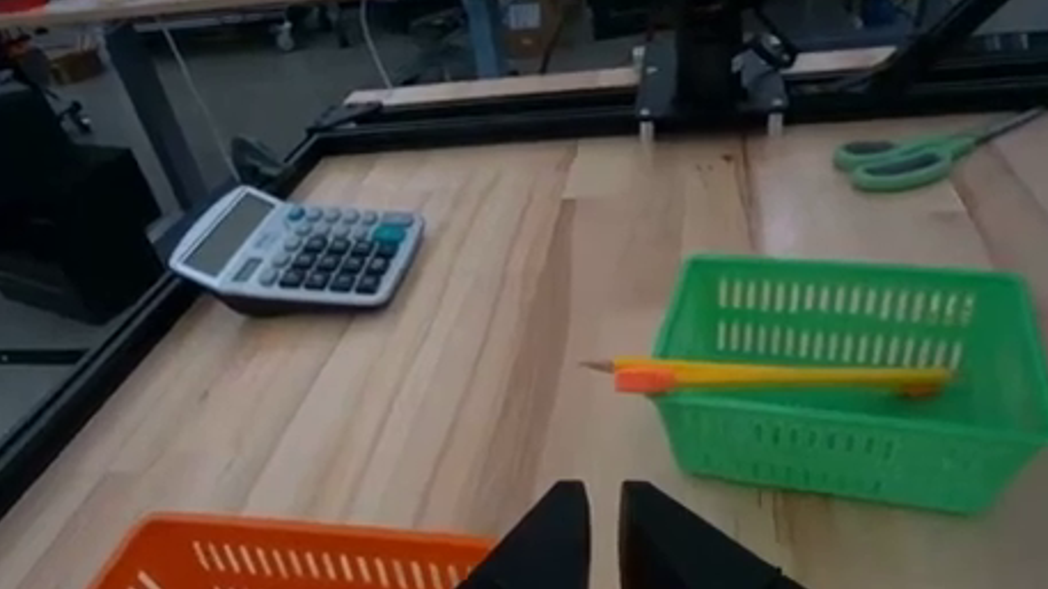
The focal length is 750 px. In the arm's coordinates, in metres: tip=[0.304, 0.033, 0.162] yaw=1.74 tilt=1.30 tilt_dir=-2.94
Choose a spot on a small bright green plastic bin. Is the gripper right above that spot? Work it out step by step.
Small bright green plastic bin: pixel (858, 443)
Spot straight below the gripper: below the picture
Error right in the picture: about 0.094 m
Error up in the picture: about 0.140 m
Picture right, in the arm's axes = (cos(yaw), sin(yaw)) = (cos(1.74), sin(1.74)) = (-0.168, 0.986)
Picture up, in the arm's axes = (-sin(yaw), cos(yaw)) = (-0.986, -0.168)
Move = error right * picture right + error up * picture up = 0.094 * (-0.168, 0.986) + 0.140 * (-0.986, -0.168) = (-0.154, 0.069) m
Target = tip + move = (0.304, 0.033) + (-0.154, 0.069) = (0.150, 0.102) m
Length of the move = sqrt((-0.154)^2 + 0.069^2) = 0.169 m
Lined up (within 0.02 m)? 0.169 >= 0.02, so no
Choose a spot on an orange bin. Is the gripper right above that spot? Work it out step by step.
Orange bin: pixel (212, 580)
Spot straight below the gripper: below the picture
Error right in the picture: about -0.161 m
Error up in the picture: about 0.118 m
Picture right, in the arm's axes = (cos(yaw), sin(yaw)) = (cos(1.74), sin(1.74)) = (-0.168, 0.986)
Picture up, in the arm's axes = (-sin(yaw), cos(yaw)) = (-0.986, -0.168)
Move = error right * picture right + error up * picture up = -0.161 * (-0.168, 0.986) + 0.118 * (-0.986, -0.168) = (-0.089, -0.179) m
Target = tip + move = (0.304, 0.033) + (-0.089, -0.179) = (0.215, -0.146) m
Length of the move = sqrt((-0.089)^2 + (-0.179)^2) = 0.200 m
Lined up (within 0.02 m)? 0.200 >= 0.02, so no
